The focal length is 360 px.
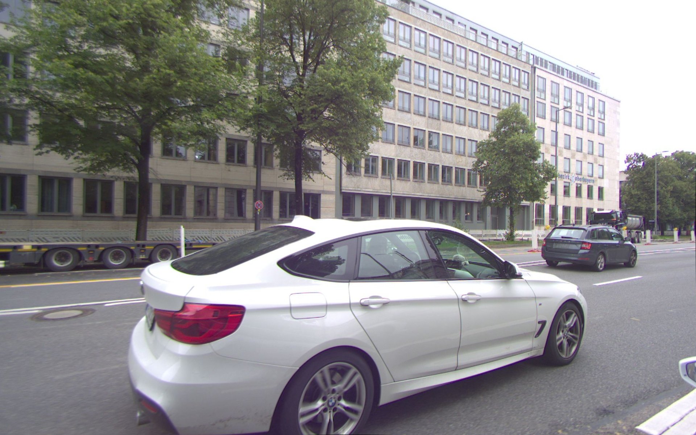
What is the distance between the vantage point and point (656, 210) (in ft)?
230

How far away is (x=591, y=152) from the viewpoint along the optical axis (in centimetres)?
5085

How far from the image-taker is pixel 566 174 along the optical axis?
47.3 metres

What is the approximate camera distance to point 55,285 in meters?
8.03

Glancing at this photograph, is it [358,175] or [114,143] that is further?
[358,175]

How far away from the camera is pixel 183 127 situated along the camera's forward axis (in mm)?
12621

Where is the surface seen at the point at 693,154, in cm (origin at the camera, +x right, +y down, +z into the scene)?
(7623, -1402, 7942)

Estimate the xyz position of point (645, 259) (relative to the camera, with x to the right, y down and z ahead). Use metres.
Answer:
(11.92, 1.51, 14.41)

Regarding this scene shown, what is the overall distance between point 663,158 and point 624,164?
10744mm

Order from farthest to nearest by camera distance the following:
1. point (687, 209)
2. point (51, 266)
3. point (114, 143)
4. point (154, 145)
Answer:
1. point (687, 209)
2. point (154, 145)
3. point (114, 143)
4. point (51, 266)

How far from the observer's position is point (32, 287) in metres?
7.72

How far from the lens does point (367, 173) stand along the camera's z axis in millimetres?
30537

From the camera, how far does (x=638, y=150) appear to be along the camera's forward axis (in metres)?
72.1

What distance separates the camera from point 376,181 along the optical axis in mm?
31019

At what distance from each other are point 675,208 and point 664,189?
1023 centimetres

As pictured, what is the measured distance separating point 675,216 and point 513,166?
227ft

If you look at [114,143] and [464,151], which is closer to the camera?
[114,143]

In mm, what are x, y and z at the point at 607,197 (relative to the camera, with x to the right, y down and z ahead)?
(38220, -3323, 53217)

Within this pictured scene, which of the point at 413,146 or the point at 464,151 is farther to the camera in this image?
the point at 464,151

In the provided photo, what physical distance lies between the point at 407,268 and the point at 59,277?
32.7ft

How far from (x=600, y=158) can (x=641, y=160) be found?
28.1m

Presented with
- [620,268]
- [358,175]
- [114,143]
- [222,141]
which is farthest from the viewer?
[358,175]

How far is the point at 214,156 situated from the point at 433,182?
795 inches
